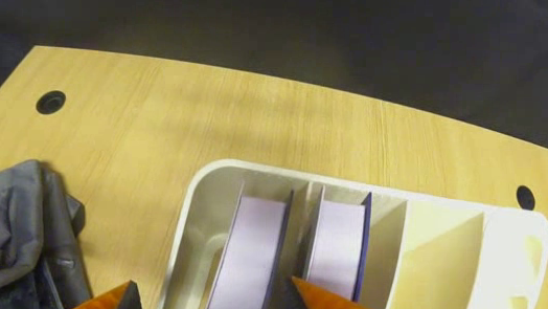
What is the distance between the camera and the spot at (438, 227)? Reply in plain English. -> Along the camera's viewing axis, the spot at (438, 227) is 28.6 cm out.
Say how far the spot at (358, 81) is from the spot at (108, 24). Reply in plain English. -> Going straight from the spot at (358, 81) to the spot at (108, 24) covers 42.3 cm.
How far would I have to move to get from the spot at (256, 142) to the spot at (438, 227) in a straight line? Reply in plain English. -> The actual distance between the spot at (256, 142) and the spot at (438, 227) is close to 27.8 cm.
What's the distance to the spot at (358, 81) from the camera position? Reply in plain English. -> The camera's distance to the spot at (358, 81) comes out to 51.9 cm.
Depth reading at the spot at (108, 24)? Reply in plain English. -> The distance between the lens and the spot at (108, 24) is 47.1 cm.
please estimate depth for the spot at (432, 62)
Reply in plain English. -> The spot at (432, 62) lies at roughly 43.5 cm from the camera.
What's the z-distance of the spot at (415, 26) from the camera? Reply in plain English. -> From the lens, the spot at (415, 26) is about 38.1 cm away.
